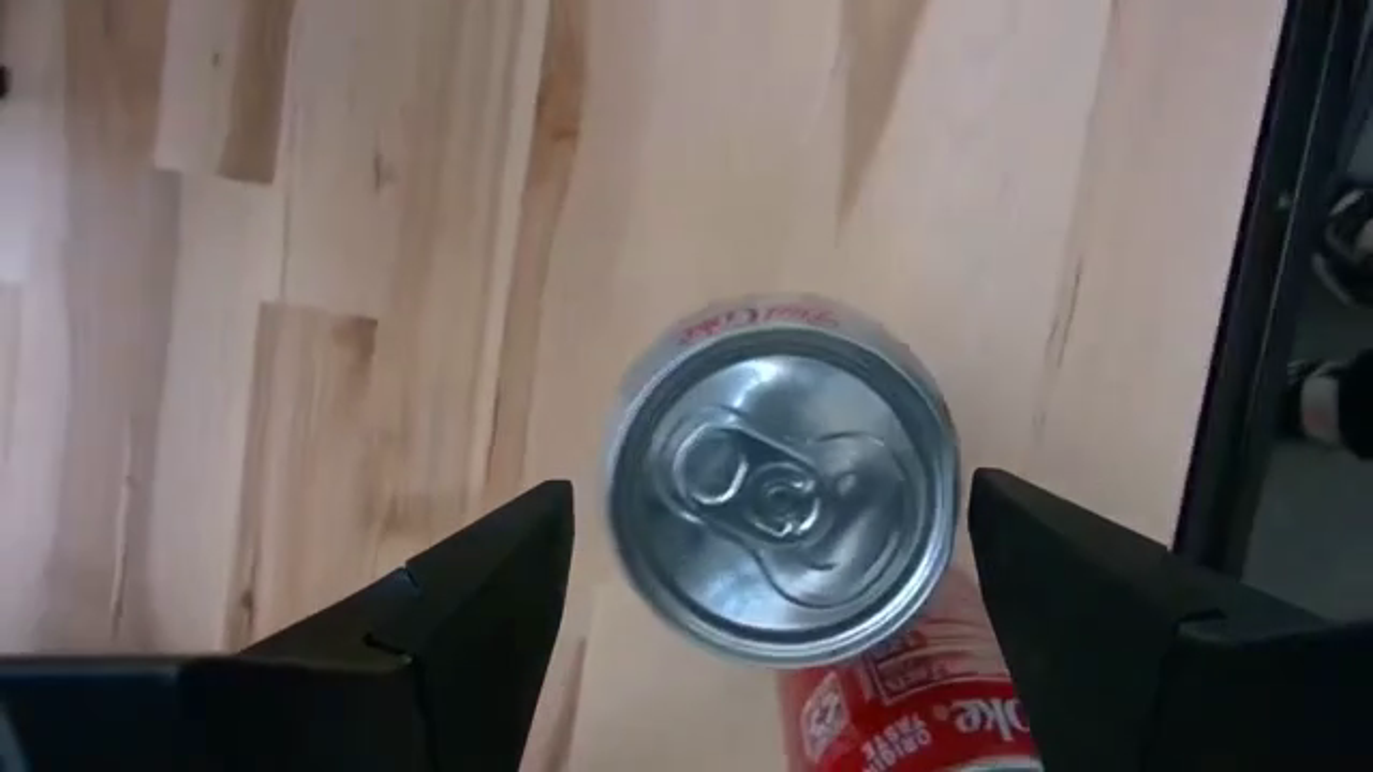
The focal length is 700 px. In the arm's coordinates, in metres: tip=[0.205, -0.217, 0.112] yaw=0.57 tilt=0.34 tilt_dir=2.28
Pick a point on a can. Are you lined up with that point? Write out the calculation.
Can: at (784, 453)
Where the gripper would land: (754, 510)
Offset right in the picture ≈ 0.005 m
Offset up in the picture ≈ 0.009 m
Picture right, in the arm's axes = (cos(yaw), sin(yaw)) = (cos(0.57), sin(0.57)) = (0.842, 0.540)
Picture up, in the arm's axes = (-sin(yaw), cos(yaw)) = (-0.540, 0.842)
Move = offset right * picture right + offset up * picture up = 0.005 * (0.842, 0.540) + 0.009 * (-0.540, 0.842) = (-0.001, 0.010) m
Goal = tip + move = (0.205, -0.217) + (-0.001, 0.010) = (0.204, -0.207) m
Distance to move = sqrt((-0.001)^2 + 0.010^2) = 0.010 m
Lined up (within 0.02 m)? 0.010 < 0.02, so yes
